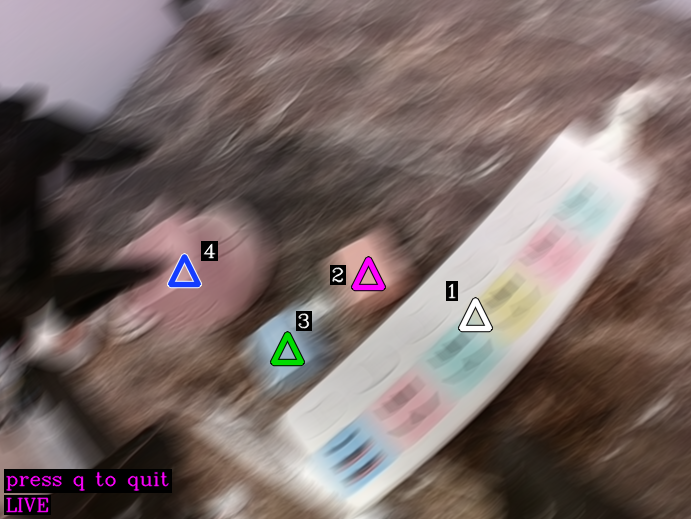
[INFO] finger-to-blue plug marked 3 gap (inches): 6
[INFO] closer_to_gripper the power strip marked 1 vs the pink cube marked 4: power strip
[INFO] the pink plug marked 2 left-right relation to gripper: right
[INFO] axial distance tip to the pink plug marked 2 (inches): 6
